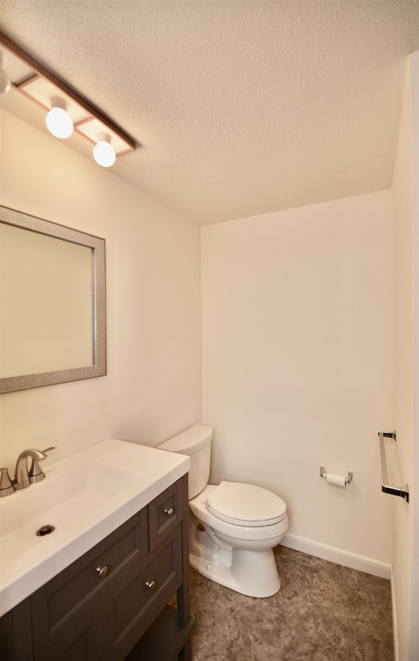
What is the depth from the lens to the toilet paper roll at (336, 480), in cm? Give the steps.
Opposite edges: (325, 478), (346, 482)
Physical span across the view ~ 13.0 cm
Span in the image = sqrt((346 - 325)**2 + (482 - 478)**2) = 21 px
Focal length ~ 290 px
Distance from the camera = focal length * physical span / span in the image = 290 * 13.0 / 21 = 179.5 cm
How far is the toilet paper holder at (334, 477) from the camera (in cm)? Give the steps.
Opposite edges: (319, 474), (352, 481)
Physical span across the view ~ 20.9 cm
Span in the image = sqrt((352 - 319)**2 + (481 - 474)**2) = 34 px
Distance from the camera = focal length * physical span / span in the image = 290 * 20.9 / 34 = 178.3 cm
